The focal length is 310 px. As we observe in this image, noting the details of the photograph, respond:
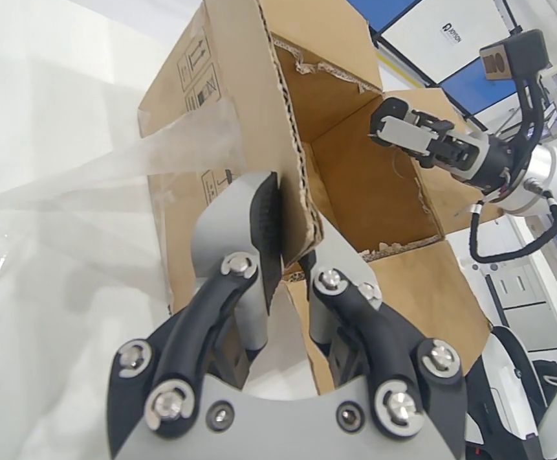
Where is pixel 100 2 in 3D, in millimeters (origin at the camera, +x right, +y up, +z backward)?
(-651, 818, -1020)

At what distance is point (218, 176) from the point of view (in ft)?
0.62

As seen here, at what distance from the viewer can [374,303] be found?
0.277ft

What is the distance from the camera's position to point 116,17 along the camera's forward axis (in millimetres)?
1047

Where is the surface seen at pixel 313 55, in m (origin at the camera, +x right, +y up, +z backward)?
(0.038, 0.192, -0.321)

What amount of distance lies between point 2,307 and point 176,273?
12.8cm

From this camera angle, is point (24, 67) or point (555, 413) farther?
point (555, 413)

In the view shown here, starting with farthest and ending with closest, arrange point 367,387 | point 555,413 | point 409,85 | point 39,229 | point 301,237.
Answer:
1. point 409,85
2. point 555,413
3. point 39,229
4. point 301,237
5. point 367,387

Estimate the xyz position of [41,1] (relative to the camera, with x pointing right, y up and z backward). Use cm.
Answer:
(-26.5, 25.0, -30.7)

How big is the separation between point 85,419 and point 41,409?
32 mm

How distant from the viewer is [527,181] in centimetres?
28.0

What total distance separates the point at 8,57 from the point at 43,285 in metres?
0.22

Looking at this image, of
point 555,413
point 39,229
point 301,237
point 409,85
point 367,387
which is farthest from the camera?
point 409,85

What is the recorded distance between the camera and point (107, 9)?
1026mm

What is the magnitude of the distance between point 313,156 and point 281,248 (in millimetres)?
448

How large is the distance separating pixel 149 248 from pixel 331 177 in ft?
1.05

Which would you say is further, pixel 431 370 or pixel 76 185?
pixel 76 185

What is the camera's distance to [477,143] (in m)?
0.28

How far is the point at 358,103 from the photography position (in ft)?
1.45

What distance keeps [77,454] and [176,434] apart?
0.814ft

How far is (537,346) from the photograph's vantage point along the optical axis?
236.3cm

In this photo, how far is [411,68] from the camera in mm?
3316

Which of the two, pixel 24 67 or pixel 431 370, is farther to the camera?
pixel 24 67
